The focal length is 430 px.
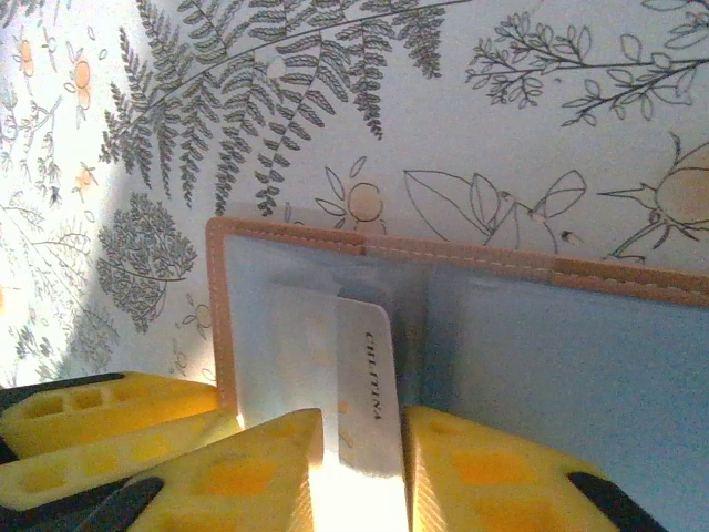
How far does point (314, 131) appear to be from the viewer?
11.9 centimetres

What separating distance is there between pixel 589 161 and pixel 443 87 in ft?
0.116

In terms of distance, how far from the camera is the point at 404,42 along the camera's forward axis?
0.330 ft

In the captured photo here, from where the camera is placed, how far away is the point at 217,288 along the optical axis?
0.474ft

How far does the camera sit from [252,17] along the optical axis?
0.413 ft

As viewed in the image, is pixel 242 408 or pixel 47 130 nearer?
pixel 242 408

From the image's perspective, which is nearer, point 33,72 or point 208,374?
point 208,374

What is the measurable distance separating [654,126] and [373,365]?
71mm

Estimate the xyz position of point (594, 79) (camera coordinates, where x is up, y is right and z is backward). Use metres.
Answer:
(0.035, 0.044, -0.080)

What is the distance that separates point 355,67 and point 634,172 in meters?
0.068

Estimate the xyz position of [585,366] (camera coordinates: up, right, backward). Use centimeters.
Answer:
(-1.9, 4.3, -8.0)

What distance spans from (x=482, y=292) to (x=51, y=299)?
24.2 cm

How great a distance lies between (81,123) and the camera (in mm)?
191

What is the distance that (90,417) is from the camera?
130 millimetres

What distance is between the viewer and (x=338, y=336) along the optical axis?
10.3cm

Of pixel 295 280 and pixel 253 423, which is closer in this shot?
pixel 295 280

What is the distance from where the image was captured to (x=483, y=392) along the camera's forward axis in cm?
9.3

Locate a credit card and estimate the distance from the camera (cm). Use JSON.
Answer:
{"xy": [366, 382], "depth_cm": 9.9}
